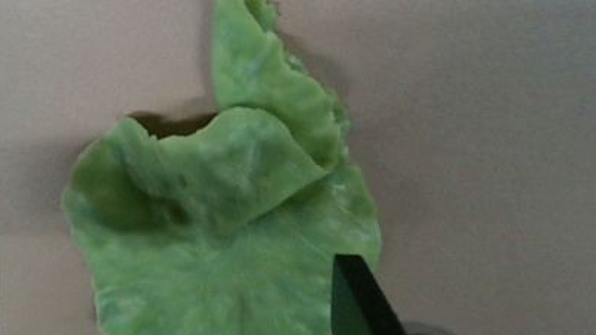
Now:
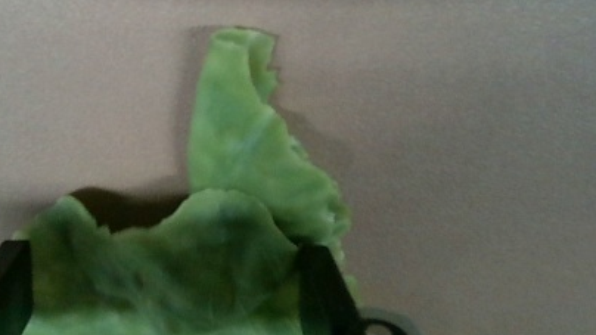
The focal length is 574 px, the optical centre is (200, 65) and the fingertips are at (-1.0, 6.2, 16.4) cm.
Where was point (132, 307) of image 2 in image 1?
[178, 205]
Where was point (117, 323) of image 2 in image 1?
[168, 219]
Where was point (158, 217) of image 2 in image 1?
[194, 128]
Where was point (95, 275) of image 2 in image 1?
[146, 181]
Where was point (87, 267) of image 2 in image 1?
[140, 171]
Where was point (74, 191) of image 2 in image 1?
[123, 116]
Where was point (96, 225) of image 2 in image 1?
[144, 136]
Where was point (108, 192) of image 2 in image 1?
[151, 113]
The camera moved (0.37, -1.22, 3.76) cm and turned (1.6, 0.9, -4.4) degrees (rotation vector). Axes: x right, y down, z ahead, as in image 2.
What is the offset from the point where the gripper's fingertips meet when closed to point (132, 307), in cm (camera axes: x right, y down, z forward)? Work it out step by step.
In image 1: (178, 205)
Lens distortion: small
Without the rotation = (178, 205) rotated by (-1.6, -0.9, 4.4) degrees = (157, 220)
Shift in y = 220 - 307 = -87 px
Pixels from centre = 220 - 65 = 155 px
Depth = (focal length · move down - pixels from centre · move ahead) / shift = (574 · (-1.22) - 155 · 3.76) / (-87) = (-700.28 - 582.8) / (-87) = -1283.08 / (-87) = 14.7 cm
Right of the camera = (x - centre x) · depth / focal length = (132 - 200) · 14.7 / 574 = -1.7 cm
Down from the camera = (y - centre y) · depth / focal length = (307 - 65) · 14.7 / 574 = 6.2 cm
Offset = (right, down, depth) - fingertips = (-1.7, 6.2, 14.7) - (-1.0, 6.2, 16.4) = (-0.7, 0.0, -1.7) cm
Would the fingertips close on that exact spot? yes
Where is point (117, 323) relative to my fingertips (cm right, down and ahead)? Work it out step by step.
In image 1: (168, 219)
Lens distortion: small
Without the rotation = (168, 219) rotated by (-1.6, -0.9, 4.4) degrees = (146, 233)
Shift in y = 233 - 323 = -90 px
Pixels from centre = 233 - 65 = 168 px
Depth = (focal length · move down - pixels from centre · move ahead) / shift = (574 · (-1.22) - 168 · 3.76) / (-90) = (-700.28 - 631.68) / (-90) = -1331.96 / (-90) = 14.8 cm
Right of the camera = (x - centre x) · depth / focal length = (117 - 200) · 14.8 / 574 = -2.1 cm
Down from the camera = (y - centre y) · depth / focal length = (323 - 65) · 14.8 / 574 = 6.7 cm
Offset = (right, down, depth) - fingertips = (-2.1, 6.7, 14.8) - (-1.0, 6.2, 16.4) = (-1.1, 0.5, -1.6) cm
Would the fingertips close on that exact spot? yes
